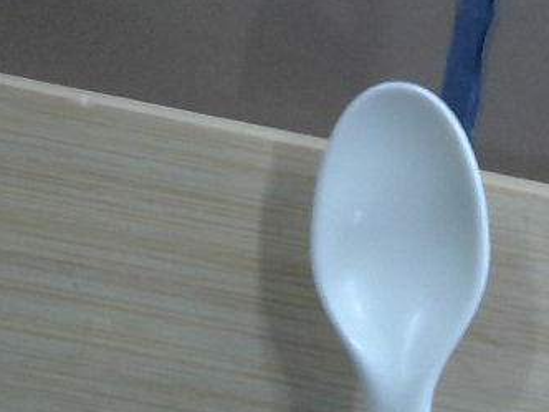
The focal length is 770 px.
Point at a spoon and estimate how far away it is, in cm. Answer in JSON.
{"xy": [401, 240], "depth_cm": 15.0}
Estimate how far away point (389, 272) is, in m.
0.149
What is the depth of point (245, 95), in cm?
17.7
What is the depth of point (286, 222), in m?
0.159
